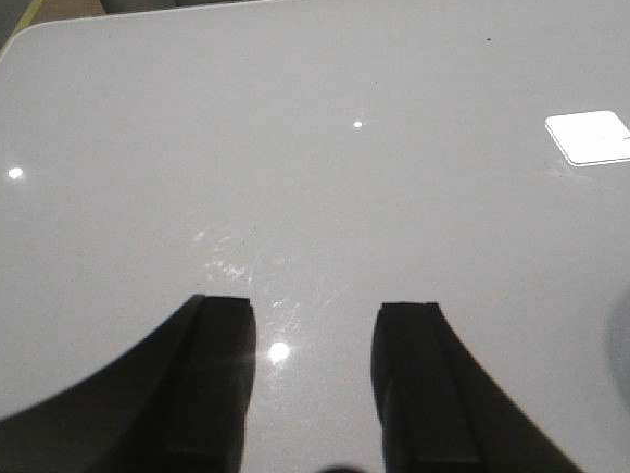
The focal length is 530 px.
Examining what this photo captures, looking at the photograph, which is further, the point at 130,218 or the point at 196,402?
the point at 130,218

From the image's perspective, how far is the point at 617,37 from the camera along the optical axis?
630 mm

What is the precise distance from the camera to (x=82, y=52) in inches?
27.32

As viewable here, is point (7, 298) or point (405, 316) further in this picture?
point (7, 298)

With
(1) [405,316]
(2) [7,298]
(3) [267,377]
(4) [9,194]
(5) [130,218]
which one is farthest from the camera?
(4) [9,194]

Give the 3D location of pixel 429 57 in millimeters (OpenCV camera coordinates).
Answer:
(137, -215, 631)

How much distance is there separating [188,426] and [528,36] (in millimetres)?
688

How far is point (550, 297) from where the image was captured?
394mm

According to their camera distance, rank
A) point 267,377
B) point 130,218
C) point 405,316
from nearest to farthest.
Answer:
point 405,316 < point 267,377 < point 130,218

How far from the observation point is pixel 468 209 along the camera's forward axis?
0.460 metres

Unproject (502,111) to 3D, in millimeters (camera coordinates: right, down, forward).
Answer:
(195, -130, 550)

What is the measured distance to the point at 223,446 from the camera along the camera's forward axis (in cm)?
7.7

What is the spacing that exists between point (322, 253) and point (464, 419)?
0.358 m

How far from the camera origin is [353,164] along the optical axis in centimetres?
51.0

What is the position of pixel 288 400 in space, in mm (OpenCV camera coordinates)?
(-17, 108, 357)

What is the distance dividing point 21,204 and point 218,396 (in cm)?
49.6

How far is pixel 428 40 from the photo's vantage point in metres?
0.657

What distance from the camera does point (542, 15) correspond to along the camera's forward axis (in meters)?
0.680

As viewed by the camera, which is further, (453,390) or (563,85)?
(563,85)

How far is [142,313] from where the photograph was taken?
0.411 meters

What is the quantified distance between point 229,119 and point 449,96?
9.46 inches

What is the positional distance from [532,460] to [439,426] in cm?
1.3

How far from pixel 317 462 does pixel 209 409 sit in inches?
10.61
